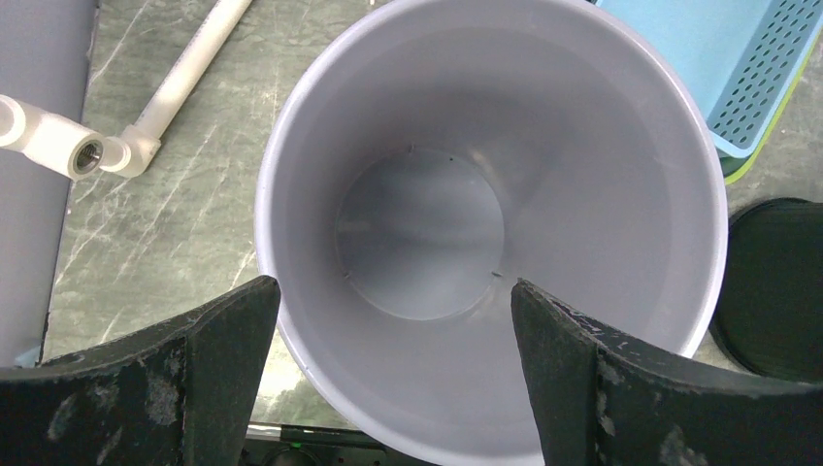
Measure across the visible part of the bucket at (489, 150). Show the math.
Actual span: about 24.3 cm
Edge pixels: (255, 232), (726, 232)
Apparent span = 726 - 255 = 471 px
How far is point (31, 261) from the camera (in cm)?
42.2
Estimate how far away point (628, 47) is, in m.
0.23
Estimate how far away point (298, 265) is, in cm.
23.5
